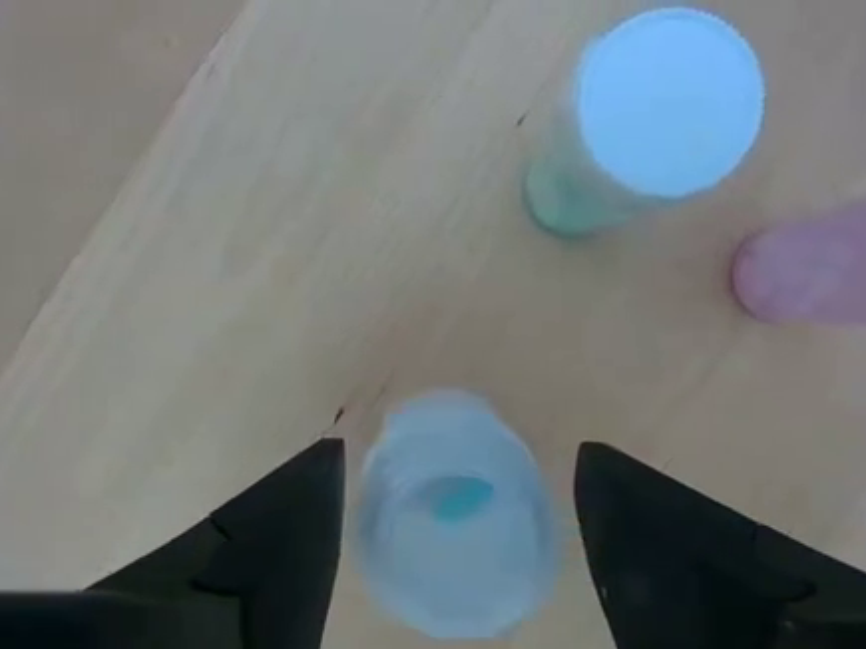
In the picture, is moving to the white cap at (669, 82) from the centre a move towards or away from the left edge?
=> away from
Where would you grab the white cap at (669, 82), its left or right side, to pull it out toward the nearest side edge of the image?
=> right
